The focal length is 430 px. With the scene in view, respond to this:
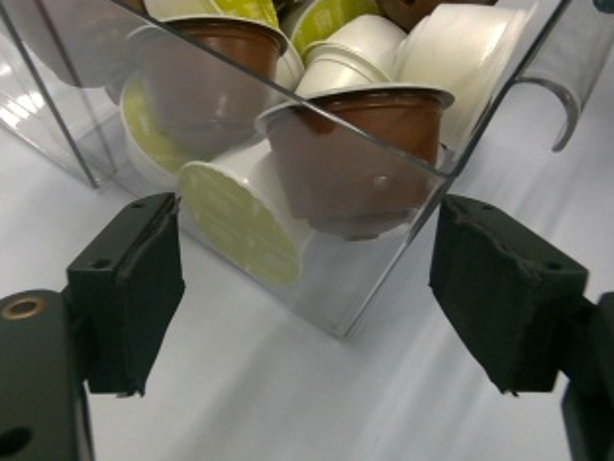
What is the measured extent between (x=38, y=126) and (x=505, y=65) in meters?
0.21

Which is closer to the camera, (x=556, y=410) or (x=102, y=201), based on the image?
(x=556, y=410)

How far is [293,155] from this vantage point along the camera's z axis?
0.308ft

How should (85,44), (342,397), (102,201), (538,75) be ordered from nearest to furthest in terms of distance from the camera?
1. (538,75)
2. (85,44)
3. (342,397)
4. (102,201)

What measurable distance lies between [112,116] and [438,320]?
14.2cm

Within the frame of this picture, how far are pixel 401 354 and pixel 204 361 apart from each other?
0.07m

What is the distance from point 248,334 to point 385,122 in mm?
96

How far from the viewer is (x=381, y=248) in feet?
0.36

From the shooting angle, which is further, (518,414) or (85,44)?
(518,414)

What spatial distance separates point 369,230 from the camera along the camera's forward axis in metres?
0.10

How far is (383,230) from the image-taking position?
10.2 centimetres

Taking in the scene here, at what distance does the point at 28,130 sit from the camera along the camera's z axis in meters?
0.20

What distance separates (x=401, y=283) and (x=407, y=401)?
1.80 inches

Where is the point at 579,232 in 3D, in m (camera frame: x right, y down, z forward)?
(0.122, 0.001, 0.197)

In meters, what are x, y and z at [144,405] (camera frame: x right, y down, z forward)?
(-0.056, 0.060, 0.142)

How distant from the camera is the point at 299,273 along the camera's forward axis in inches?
5.60

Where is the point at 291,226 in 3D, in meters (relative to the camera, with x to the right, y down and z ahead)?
(-0.005, -0.001, 0.124)

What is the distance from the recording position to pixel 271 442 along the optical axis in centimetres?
13.9

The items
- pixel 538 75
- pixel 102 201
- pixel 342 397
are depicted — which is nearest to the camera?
pixel 538 75

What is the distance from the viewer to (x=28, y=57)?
0.440 ft

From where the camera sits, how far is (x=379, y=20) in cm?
17.9

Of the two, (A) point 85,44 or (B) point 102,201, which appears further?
(B) point 102,201

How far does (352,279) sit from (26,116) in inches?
7.60
